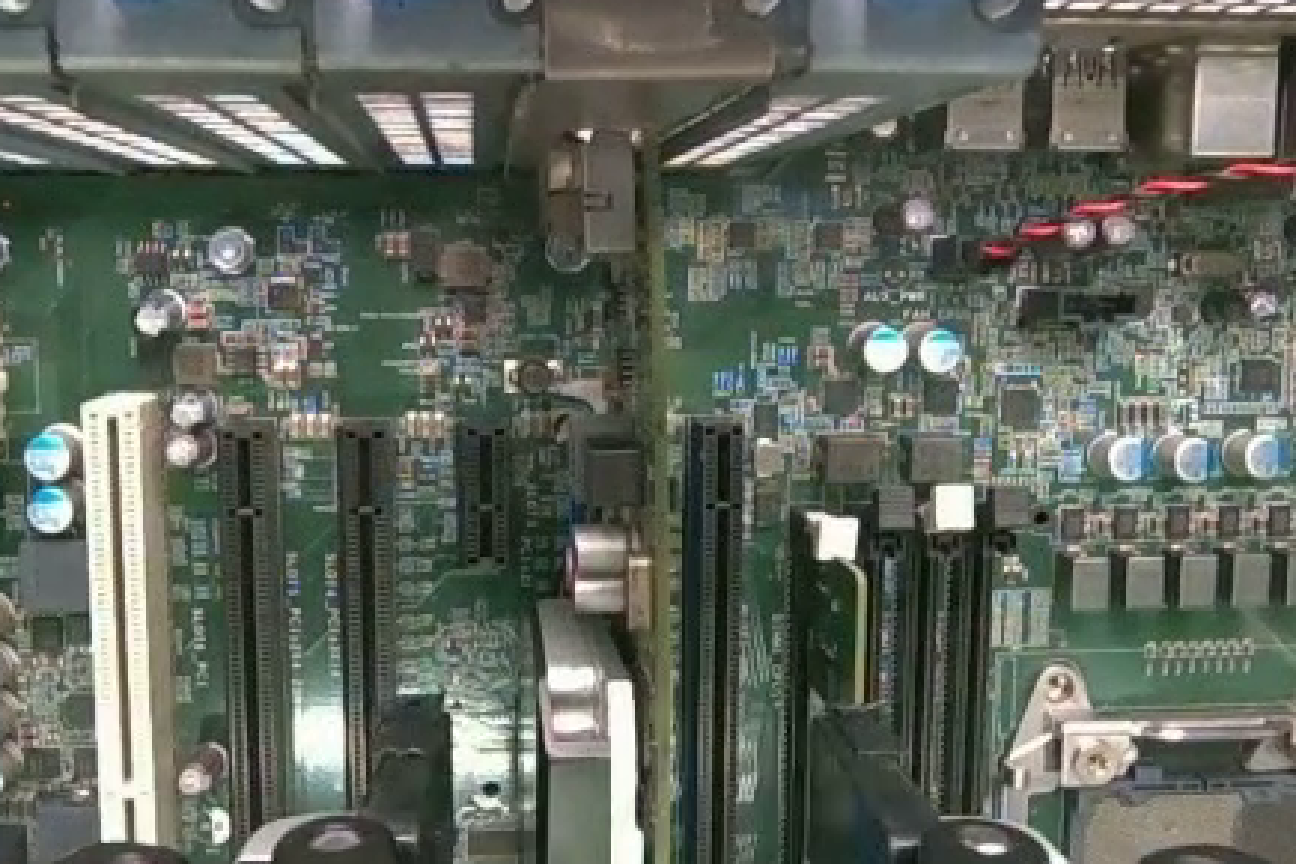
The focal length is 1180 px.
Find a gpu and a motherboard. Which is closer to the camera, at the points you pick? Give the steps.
Gpu: pixel (591, 829), depth ≈ 14.2 cm
Motherboard: pixel (1100, 338), depth ≈ 21.5 cm
Compare the depths: 14.2 < 21.5
Answer: gpu
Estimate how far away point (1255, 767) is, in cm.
22.3
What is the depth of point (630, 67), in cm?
9.6
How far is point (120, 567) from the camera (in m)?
0.197
